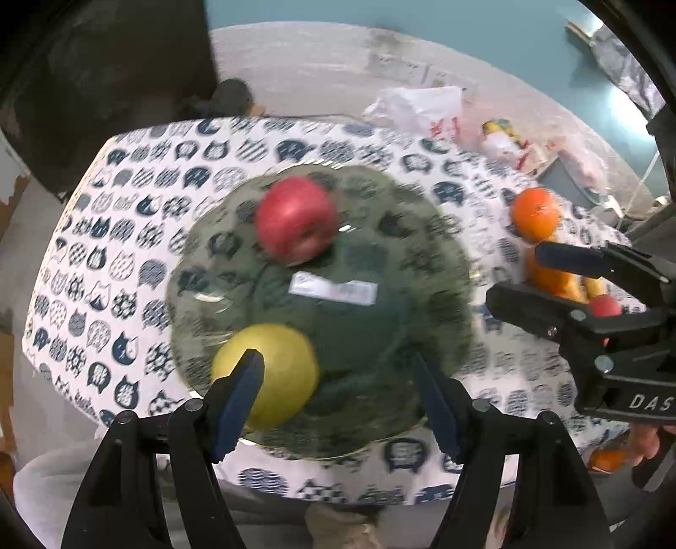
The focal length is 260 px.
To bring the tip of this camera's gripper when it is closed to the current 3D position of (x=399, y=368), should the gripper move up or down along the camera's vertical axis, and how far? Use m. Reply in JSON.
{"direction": "down", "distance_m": 0.036}

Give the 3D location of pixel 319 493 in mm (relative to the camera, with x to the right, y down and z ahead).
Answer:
(-13, 165, 155)

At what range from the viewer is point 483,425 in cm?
6.3

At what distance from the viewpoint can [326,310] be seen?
23.0cm

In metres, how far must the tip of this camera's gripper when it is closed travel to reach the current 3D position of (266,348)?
0.05

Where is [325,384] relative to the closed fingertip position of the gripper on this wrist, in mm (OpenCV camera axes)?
(-9, 48, 73)

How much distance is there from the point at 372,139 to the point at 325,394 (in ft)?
0.95

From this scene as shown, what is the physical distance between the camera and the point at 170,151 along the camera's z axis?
0.28 metres

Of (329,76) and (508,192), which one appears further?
(329,76)

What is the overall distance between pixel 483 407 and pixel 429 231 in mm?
204

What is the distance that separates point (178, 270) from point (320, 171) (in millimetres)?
179

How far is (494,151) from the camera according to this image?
53.2 cm

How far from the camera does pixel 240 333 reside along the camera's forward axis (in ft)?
0.52

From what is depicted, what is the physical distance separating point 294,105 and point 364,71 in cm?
27.7

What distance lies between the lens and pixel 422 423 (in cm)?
18.5

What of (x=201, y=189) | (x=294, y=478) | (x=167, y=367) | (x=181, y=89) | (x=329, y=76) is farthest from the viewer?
(x=329, y=76)

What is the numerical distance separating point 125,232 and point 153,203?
0.178 ft

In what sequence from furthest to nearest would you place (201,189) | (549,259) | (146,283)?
(201,189) → (146,283) → (549,259)

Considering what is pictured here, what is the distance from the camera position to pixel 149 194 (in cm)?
26.5

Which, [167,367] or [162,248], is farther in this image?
[162,248]

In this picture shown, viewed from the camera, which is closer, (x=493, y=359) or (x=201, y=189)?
(x=493, y=359)

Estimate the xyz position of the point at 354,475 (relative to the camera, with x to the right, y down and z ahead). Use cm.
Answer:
(1.4, 15.1, 16.4)

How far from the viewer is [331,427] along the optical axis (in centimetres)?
18.4

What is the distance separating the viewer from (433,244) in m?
0.24

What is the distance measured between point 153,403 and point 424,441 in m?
0.24

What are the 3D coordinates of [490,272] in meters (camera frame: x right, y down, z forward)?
(0.161, -0.013, 0.238)

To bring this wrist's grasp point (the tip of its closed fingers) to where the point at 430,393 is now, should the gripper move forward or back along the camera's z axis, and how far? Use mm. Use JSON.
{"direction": "back", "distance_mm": 42}
